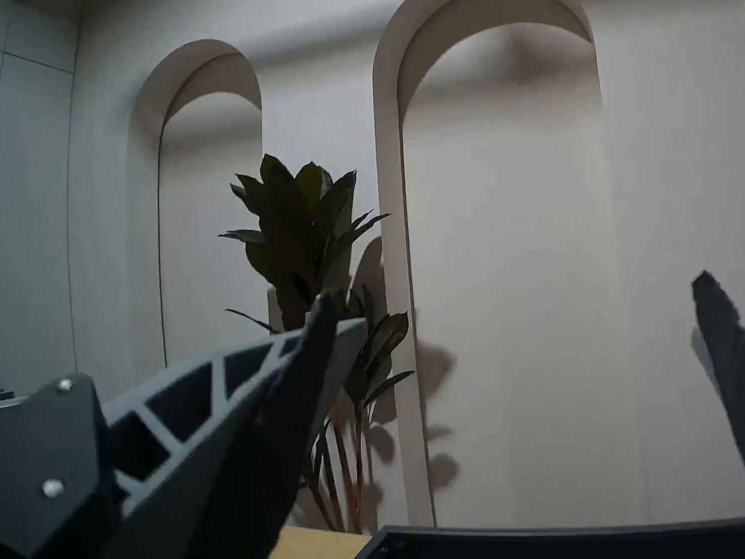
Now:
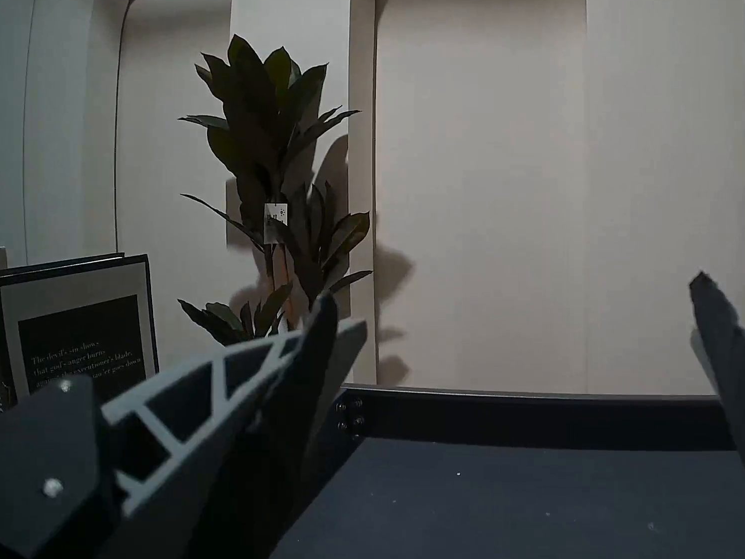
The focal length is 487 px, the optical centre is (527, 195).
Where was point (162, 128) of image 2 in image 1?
[203, 243]
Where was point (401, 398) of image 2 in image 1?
[444, 540]
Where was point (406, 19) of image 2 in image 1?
[428, 119]
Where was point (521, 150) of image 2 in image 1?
[552, 233]
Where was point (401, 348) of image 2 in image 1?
[450, 445]
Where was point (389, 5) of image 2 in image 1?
[410, 108]
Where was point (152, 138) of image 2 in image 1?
[194, 251]
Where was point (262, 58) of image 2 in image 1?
[294, 173]
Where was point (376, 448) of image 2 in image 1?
out of view
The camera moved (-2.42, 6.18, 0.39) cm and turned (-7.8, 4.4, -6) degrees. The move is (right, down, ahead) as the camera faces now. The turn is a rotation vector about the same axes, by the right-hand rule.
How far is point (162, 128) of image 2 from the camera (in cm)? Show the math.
Same point in image 1: (203, 243)
Lens distortion: too large to triangulate
Estimated depth ~ 191.1 cm
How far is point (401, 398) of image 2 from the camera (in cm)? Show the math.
Same point in image 1: (444, 540)
Lens distortion: too large to triangulate
Estimated depth ~ 48.6 cm
